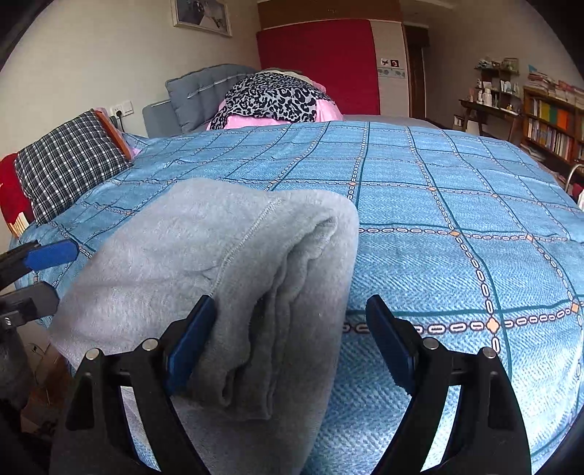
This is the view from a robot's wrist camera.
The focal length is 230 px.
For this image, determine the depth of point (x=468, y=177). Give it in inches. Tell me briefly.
The camera sees point (x=468, y=177) at a depth of 12.5 in.
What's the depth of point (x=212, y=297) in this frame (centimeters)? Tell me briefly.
Looking through the camera, point (x=212, y=297) is about 11.1 cm away.
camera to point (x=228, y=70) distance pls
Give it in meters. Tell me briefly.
From the viewpoint of this photo, point (x=228, y=70) is 1.635 m away.
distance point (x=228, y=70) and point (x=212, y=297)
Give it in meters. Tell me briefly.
The actual distance between point (x=228, y=70) and point (x=212, y=297) is close to 2.294 m.
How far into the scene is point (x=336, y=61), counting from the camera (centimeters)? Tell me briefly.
Along the camera's viewing axis, point (x=336, y=61) is 254.0 cm out.
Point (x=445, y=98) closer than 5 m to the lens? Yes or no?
Yes
